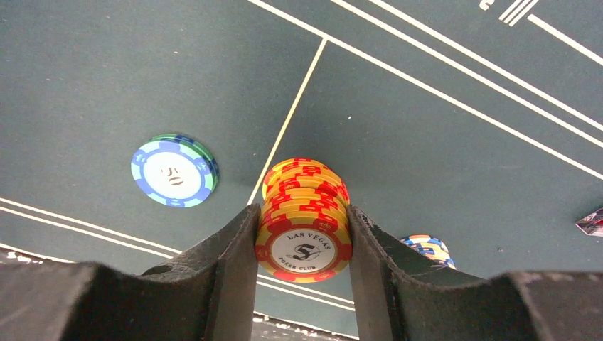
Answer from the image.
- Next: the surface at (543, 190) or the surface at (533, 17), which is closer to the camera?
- the surface at (533, 17)
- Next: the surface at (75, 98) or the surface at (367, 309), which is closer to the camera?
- the surface at (367, 309)
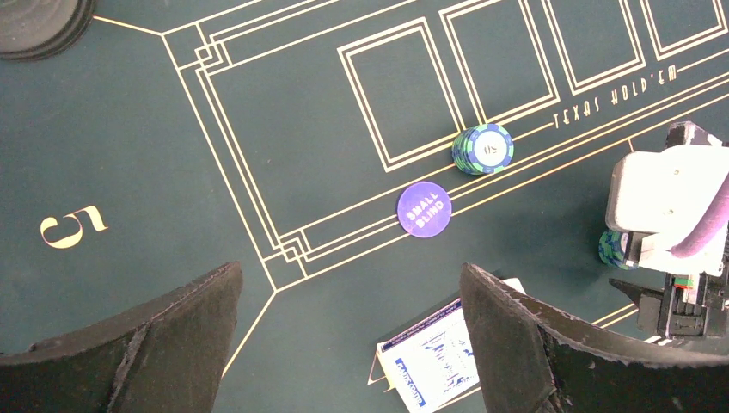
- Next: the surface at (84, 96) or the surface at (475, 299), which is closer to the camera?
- the surface at (475, 299)
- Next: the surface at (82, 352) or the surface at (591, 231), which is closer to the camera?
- the surface at (82, 352)
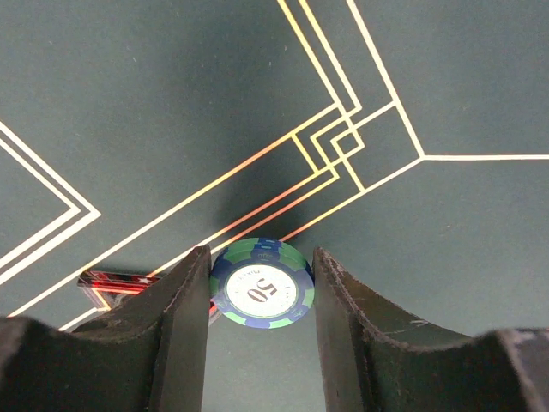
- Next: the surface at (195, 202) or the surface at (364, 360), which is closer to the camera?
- the surface at (364, 360)
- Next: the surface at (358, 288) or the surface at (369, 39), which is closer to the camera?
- the surface at (358, 288)
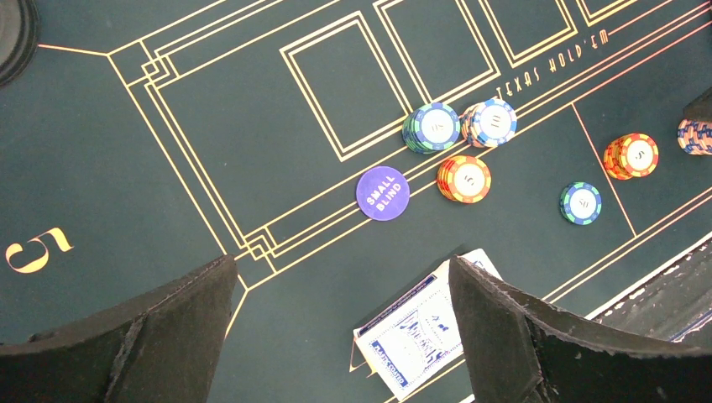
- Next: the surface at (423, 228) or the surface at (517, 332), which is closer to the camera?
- the surface at (517, 332)
